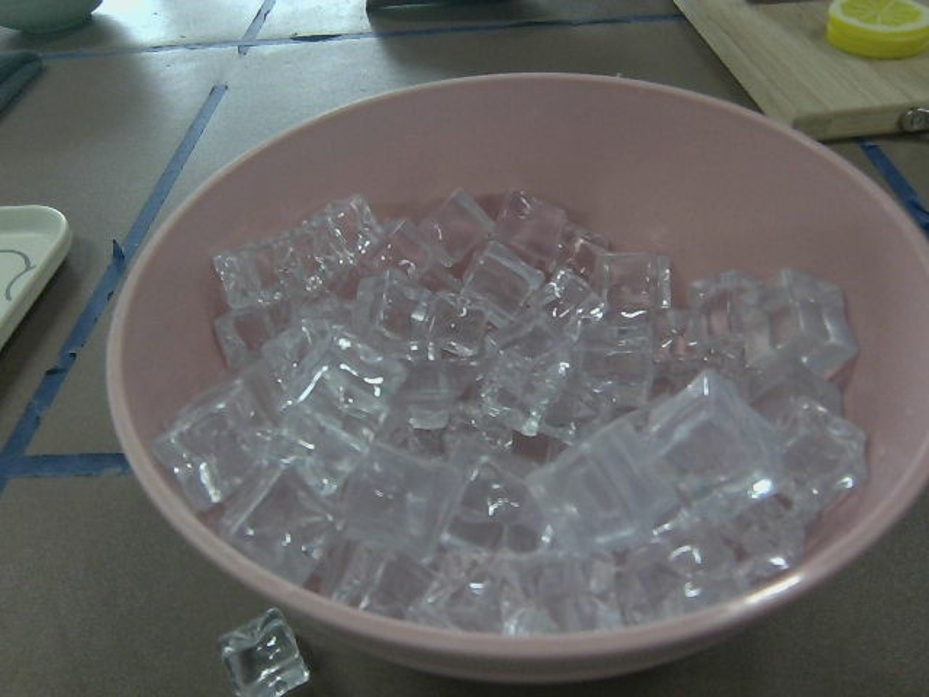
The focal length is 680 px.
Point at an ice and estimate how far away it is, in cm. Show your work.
Pixel: (259, 652)
Edge pixels: (227, 673), (297, 643)
Span in the image = √((297 - 227)² + (673 - 643)²) = 76 px
True span ≈ 2.1 cm
Distance = focal length · true span / span in the image = 680 · 2.1 / 76 = 18.8 cm
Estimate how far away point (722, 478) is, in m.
0.148
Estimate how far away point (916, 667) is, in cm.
18.7
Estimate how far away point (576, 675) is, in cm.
12.6
